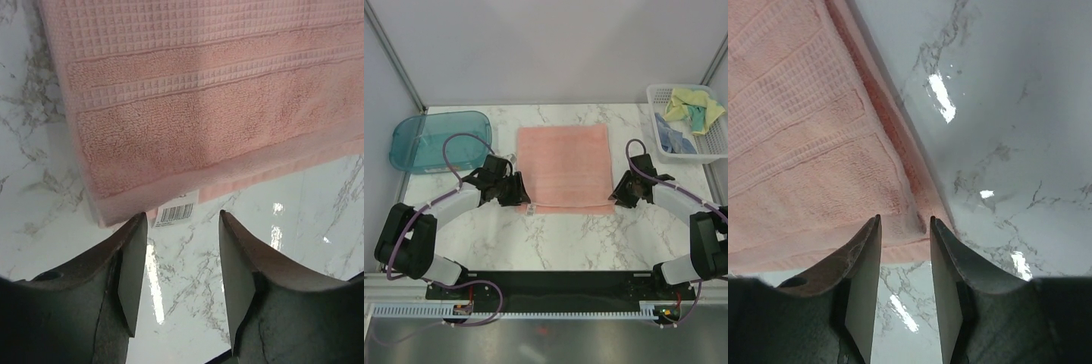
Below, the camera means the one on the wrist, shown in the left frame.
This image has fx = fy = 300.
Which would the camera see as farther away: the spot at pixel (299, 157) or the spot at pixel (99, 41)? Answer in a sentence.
It's the spot at pixel (299, 157).

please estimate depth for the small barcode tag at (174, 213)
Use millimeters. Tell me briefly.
194 millimeters.

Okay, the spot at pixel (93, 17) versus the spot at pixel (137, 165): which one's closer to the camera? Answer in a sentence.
It's the spot at pixel (93, 17).

